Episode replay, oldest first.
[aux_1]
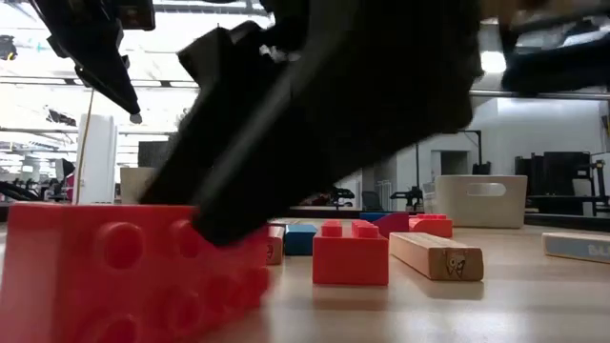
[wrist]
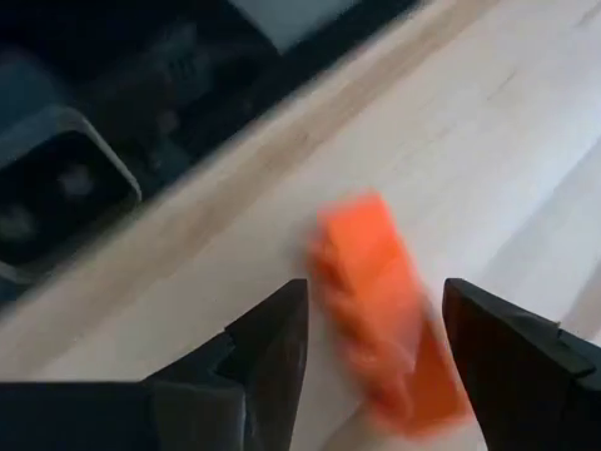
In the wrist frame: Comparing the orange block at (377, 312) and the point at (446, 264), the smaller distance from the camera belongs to the orange block at (377, 312).
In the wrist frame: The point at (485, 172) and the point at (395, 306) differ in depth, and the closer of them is the point at (395, 306).
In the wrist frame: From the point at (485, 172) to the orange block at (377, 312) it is 3 inches.
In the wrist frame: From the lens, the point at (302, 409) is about 5 inches away.
